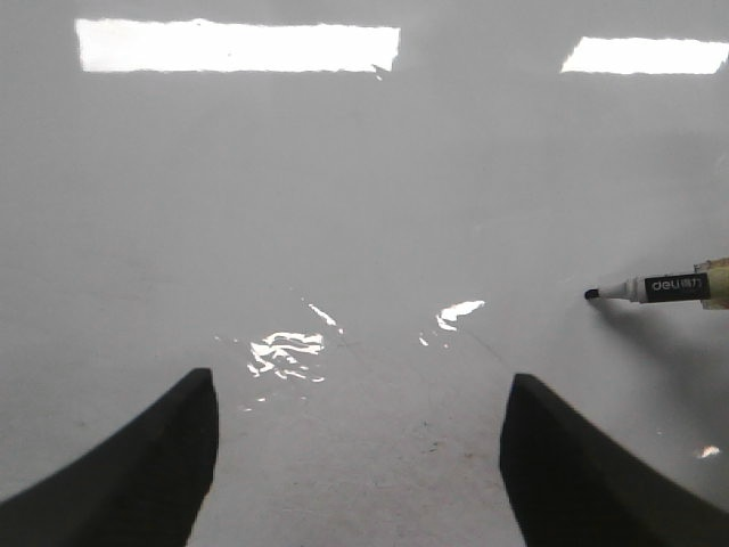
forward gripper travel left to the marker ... 5.8 inches
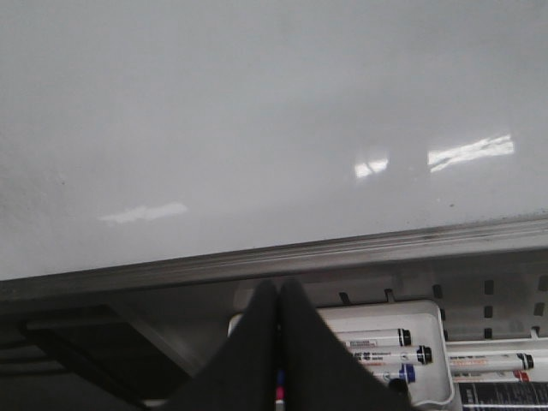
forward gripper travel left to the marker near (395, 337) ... 8.1 inches
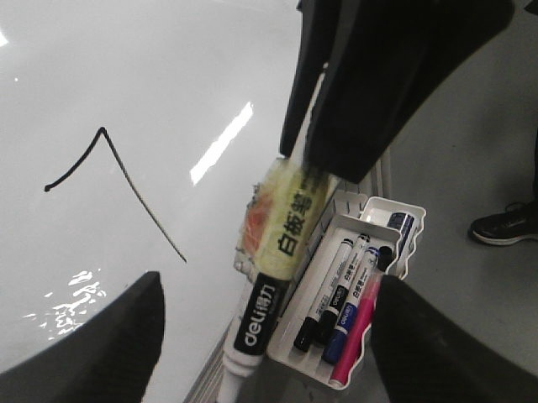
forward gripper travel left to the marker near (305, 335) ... 10.0 inches
